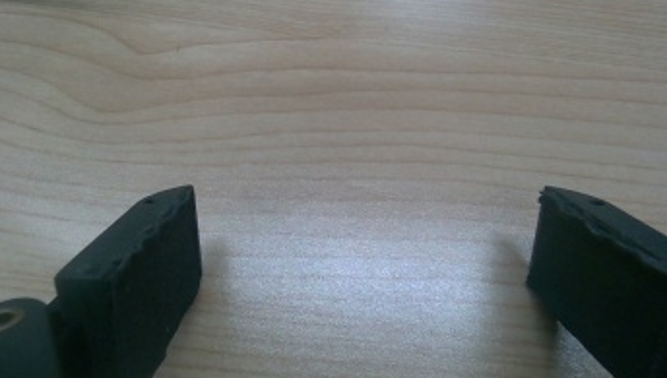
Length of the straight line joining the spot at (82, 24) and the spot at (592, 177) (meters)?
around 0.172 meters
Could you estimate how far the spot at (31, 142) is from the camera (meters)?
around 0.122 meters
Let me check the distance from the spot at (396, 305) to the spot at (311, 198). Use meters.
around 0.036 meters
